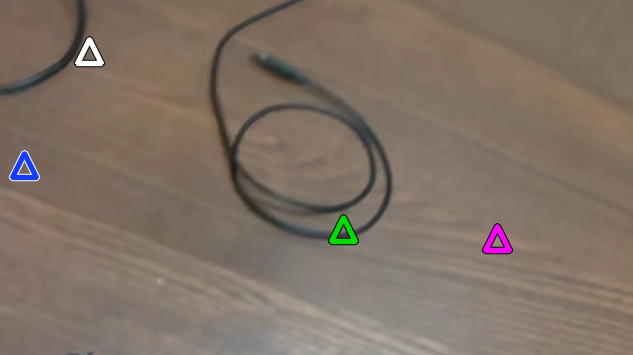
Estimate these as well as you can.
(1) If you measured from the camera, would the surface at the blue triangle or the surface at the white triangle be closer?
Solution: the surface at the blue triangle
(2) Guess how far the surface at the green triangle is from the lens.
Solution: ~17.7 inches
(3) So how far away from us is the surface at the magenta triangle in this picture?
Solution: ~19.2 inches
